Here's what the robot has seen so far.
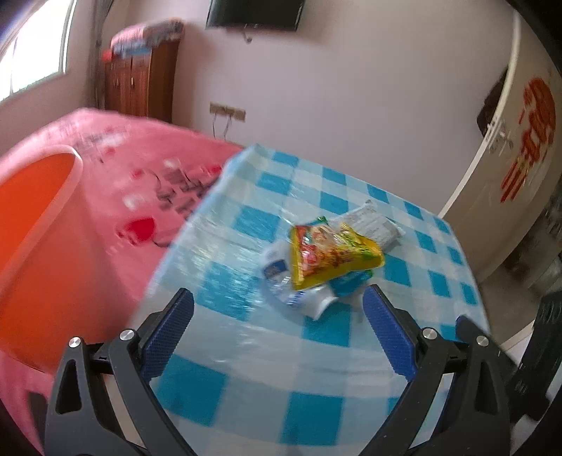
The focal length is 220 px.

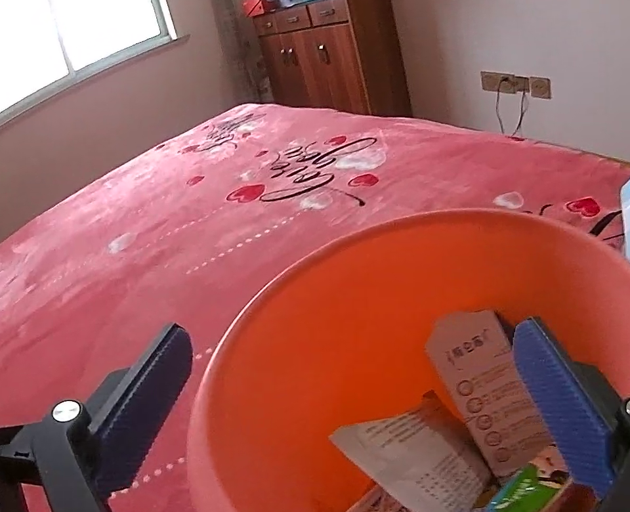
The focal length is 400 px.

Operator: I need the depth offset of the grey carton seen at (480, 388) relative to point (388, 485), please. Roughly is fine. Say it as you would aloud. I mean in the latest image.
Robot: forty-two millimetres
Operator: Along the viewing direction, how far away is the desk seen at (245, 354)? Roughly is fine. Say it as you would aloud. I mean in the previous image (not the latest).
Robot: one hundred seventy-one millimetres
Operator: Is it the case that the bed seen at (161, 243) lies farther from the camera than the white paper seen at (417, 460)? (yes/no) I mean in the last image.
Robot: yes
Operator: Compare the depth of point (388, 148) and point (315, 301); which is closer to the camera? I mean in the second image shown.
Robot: point (315, 301)
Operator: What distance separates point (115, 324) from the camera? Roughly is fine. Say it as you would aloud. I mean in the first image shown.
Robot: one hundred fifty-four millimetres
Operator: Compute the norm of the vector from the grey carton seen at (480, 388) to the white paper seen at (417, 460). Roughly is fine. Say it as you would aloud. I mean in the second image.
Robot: sixty-three millimetres
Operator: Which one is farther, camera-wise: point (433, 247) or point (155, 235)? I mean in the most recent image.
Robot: point (155, 235)
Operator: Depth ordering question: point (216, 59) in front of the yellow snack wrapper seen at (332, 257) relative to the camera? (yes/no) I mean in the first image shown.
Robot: no
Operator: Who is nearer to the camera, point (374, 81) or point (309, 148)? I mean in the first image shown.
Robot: point (374, 81)
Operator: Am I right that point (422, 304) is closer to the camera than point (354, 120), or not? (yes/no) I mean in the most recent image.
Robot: yes
